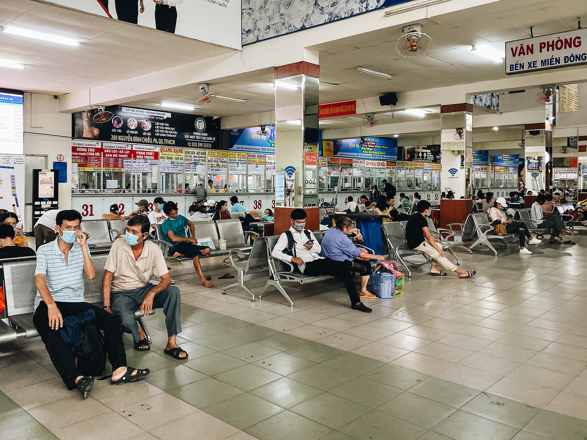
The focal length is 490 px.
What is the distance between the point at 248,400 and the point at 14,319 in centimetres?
218

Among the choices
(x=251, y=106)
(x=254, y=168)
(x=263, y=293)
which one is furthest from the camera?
(x=254, y=168)

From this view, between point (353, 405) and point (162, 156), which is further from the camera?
point (162, 156)

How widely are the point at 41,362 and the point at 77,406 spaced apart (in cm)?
106

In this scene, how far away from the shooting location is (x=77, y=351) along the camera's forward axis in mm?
3628

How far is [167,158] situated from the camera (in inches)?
626

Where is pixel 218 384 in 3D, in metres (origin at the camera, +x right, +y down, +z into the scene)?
(-0.55, 1.22, 3.63)

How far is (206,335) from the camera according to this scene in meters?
4.83

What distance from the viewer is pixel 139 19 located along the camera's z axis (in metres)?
6.74

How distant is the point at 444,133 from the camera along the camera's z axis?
1210 cm

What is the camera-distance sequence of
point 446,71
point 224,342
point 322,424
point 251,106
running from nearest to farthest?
point 322,424
point 224,342
point 446,71
point 251,106

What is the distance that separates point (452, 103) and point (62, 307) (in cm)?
1041

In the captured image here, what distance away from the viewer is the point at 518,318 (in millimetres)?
5487

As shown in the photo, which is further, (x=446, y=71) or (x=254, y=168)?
(x=254, y=168)

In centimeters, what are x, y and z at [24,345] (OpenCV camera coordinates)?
(-246, 115, 446)

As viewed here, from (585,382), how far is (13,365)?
4.47 m

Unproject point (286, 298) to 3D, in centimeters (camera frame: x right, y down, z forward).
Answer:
(-10, 101, 637)

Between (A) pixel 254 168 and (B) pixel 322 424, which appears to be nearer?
(B) pixel 322 424

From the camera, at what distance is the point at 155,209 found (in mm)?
9289

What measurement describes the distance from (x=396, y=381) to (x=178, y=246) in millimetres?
4406

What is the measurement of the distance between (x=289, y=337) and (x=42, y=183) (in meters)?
9.98

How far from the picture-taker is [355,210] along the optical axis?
48.3 feet

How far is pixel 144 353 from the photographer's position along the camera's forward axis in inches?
169
